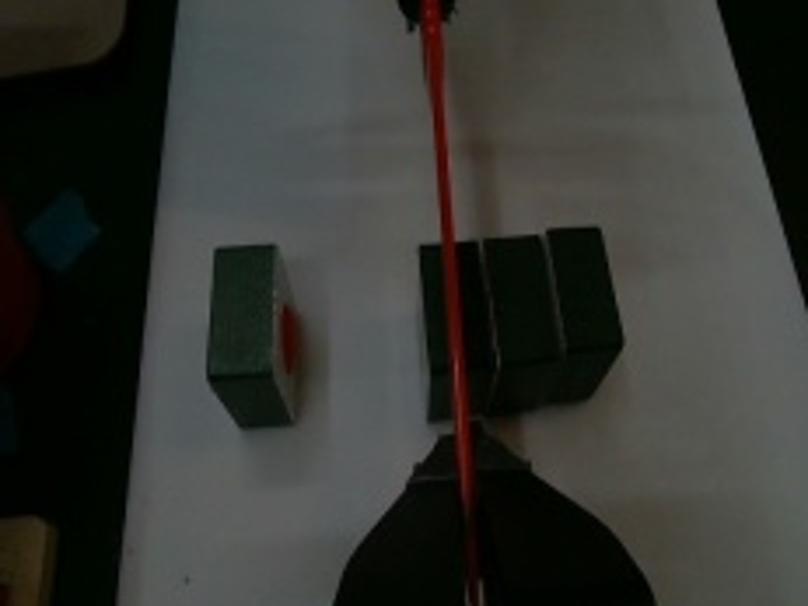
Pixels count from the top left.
Grasp planning: width of the sushi roll (m)?
0.018
